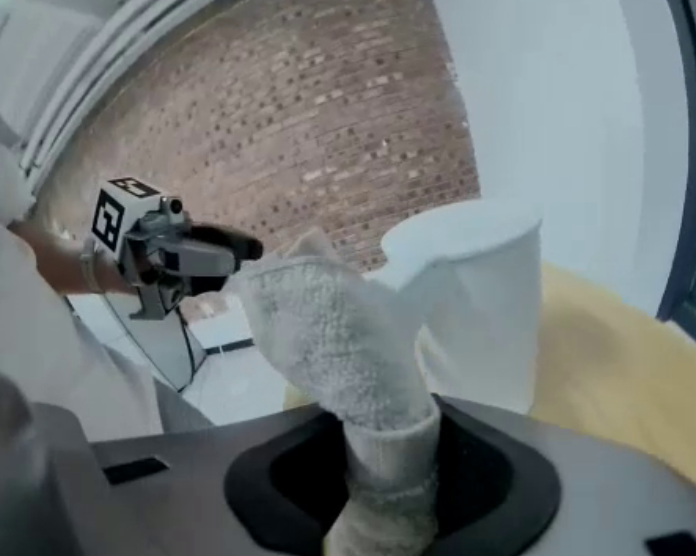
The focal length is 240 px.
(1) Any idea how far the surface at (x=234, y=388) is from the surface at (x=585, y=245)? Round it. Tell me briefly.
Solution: About 2.2 m, straight-line.
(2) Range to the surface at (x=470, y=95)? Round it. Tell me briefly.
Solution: Looks like 1.0 m.
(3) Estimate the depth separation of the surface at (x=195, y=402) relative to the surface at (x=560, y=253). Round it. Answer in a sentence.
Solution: It's 0.9 m deeper.
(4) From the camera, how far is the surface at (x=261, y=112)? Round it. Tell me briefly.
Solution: About 1.3 m.
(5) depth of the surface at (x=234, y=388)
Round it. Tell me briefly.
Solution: Estimated at 1.7 m.
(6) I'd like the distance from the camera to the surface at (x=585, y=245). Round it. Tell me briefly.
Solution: 0.5 m, roughly.
